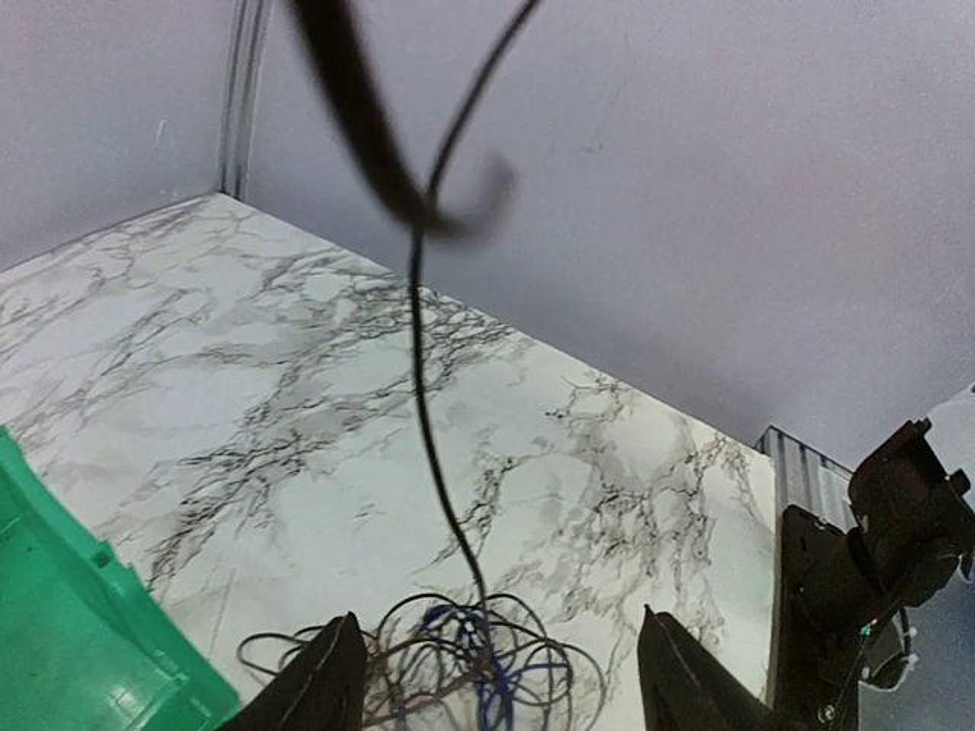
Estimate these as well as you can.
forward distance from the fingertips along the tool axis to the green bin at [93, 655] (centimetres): 3
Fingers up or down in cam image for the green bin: down
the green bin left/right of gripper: left
